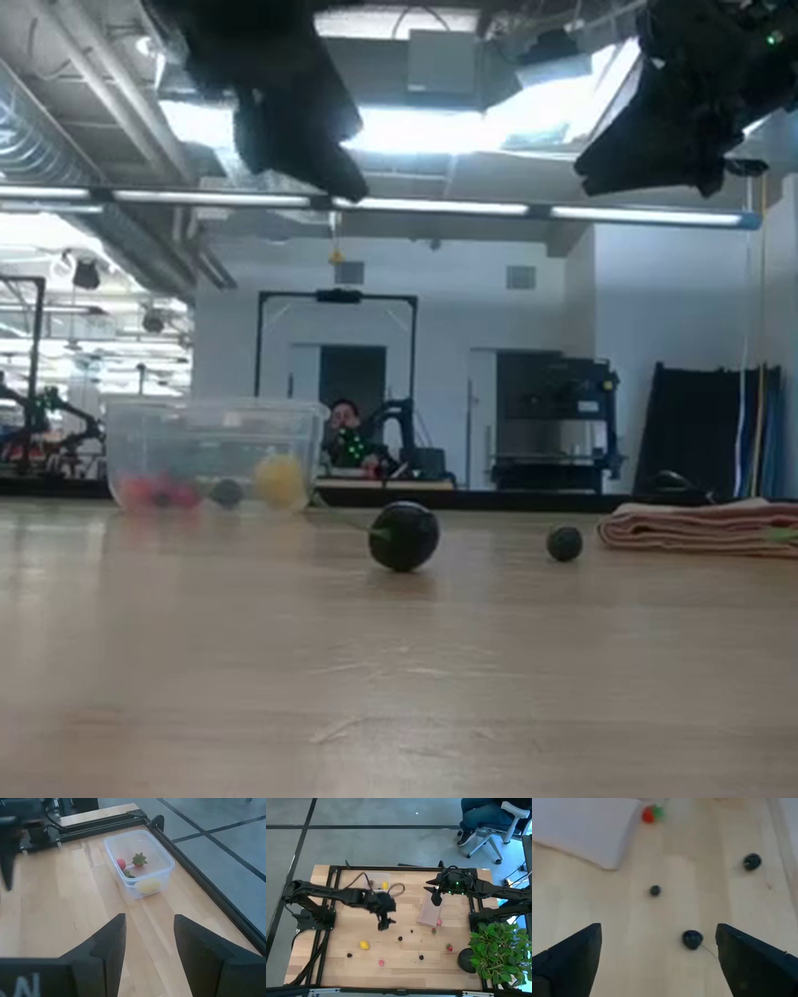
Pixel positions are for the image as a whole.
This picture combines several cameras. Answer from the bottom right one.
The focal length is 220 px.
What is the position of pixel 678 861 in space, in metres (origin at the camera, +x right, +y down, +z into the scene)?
(0.019, -0.053, 0.332)

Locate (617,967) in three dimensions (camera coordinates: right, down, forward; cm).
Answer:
(-5.8, 8.5, 26.4)

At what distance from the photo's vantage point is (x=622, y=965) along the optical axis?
0.27 m

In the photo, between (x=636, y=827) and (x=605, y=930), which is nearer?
(x=605, y=930)

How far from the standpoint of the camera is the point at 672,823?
0.35 meters

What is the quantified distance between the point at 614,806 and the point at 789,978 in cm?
32.5

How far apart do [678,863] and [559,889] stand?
17.2 cm

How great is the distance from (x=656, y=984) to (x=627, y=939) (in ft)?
0.21

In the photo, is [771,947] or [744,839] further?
[744,839]

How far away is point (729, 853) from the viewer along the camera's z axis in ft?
1.15

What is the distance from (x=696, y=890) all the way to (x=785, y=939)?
0.14 metres

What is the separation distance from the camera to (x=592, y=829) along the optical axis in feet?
1.02

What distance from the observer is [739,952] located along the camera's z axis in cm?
8.7

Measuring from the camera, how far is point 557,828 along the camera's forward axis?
1.011 feet

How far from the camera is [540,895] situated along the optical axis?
0.28 m

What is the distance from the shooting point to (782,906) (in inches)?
13.19

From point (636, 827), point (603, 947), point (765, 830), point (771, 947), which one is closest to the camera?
point (771, 947)

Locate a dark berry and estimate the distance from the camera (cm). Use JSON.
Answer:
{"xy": [692, 939], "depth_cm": 28.5}
